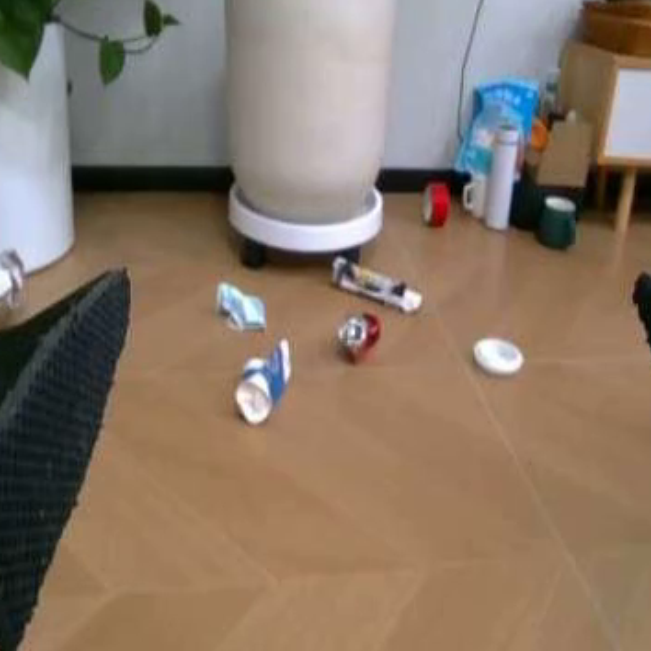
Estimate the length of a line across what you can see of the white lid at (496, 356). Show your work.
True span ≈ 9.3 cm
Edge pixels: (475, 356), (523, 356)
Span in the image = 523 − 475 = 48 px
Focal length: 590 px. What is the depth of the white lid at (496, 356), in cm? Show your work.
Depth = focal length × true span ÷ span in the image = 590 × 9.3 ÷ 48 = 114.3 cm
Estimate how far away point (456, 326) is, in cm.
126.5
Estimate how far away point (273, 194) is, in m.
1.360
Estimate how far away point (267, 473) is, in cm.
89.2
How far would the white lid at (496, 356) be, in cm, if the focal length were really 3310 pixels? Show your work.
Depth = focal length × true span ÷ span in the image = 3310 × 9.3 ÷ 48 = 641.3 cm
